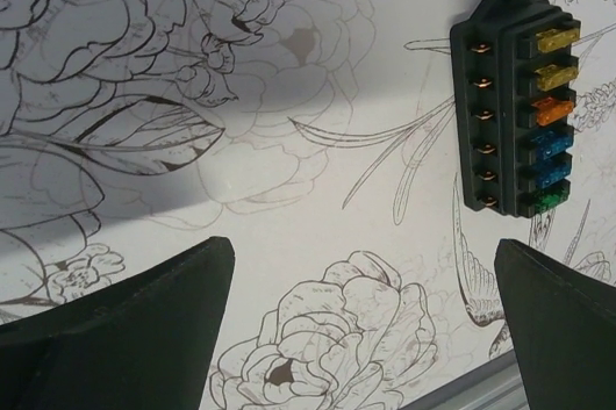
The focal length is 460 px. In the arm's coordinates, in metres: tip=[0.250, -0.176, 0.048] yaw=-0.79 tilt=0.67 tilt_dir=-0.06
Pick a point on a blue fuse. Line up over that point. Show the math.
Blue fuse: pixel (551, 143)
Where the gripper would land: (295, 194)
Offset right in the image ≈ 0.109 m
Offset up in the image ≈ 0.013 m
Image right, in the arm's axes = (cos(yaw), sin(yaw)) = (cos(-0.79), sin(-0.79)) = (0.704, -0.710)
Image up, in the arm's axes = (-sin(yaw), cos(yaw)) = (0.710, 0.704)
Move = offset right × image right + offset up × image up = 0.109 × (0.704, -0.710) + 0.013 × (0.710, 0.704) = (0.086, -0.068) m
Target = tip + move = (0.250, -0.176) + (0.086, -0.068) = (0.336, -0.244) m
Length of the move = √(0.086² + (-0.068)²) = 0.110 m
Lined up already (within 0.02 m)? 0.110 ≥ 0.02, so no
